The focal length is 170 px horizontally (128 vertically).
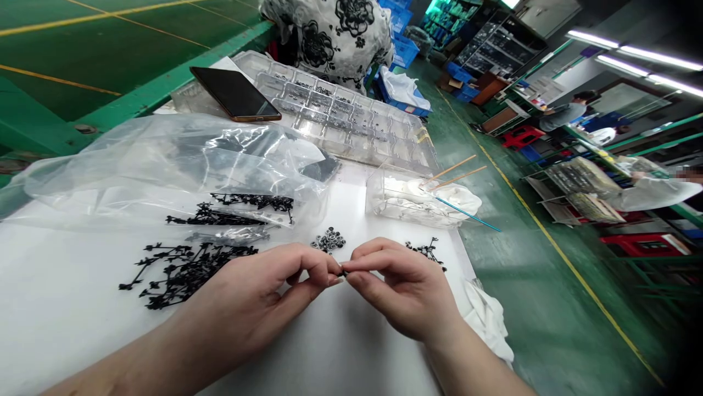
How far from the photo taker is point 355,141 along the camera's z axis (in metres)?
0.433

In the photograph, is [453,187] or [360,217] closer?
[360,217]

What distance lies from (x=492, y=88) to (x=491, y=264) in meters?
4.753

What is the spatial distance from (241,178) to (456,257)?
42.0 centimetres

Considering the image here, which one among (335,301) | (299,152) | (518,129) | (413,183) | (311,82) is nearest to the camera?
(335,301)

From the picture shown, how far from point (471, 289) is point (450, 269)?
0.045 m

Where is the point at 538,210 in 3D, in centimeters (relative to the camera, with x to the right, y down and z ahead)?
(314.9, 27.2, 281.4)

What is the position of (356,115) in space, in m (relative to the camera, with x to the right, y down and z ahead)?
(0.023, -0.296, 0.463)

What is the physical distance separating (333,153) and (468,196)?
30.0cm

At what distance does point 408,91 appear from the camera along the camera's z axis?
142.0 cm

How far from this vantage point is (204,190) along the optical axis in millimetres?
230

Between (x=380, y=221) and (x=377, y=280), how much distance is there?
168 mm

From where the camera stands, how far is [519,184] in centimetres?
303.9

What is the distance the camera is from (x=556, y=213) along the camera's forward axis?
288.1cm

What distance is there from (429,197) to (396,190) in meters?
0.064

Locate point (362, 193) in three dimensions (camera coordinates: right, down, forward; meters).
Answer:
(0.026, -0.010, 0.333)

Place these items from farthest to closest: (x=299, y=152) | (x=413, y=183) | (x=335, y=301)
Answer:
(x=413, y=183), (x=299, y=152), (x=335, y=301)

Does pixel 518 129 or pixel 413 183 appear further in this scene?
pixel 518 129

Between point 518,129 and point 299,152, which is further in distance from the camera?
point 518,129

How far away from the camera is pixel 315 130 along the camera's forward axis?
378 millimetres

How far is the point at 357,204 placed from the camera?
0.316 metres

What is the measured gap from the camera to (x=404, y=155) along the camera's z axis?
1.401ft

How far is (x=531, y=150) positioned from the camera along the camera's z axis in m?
4.098
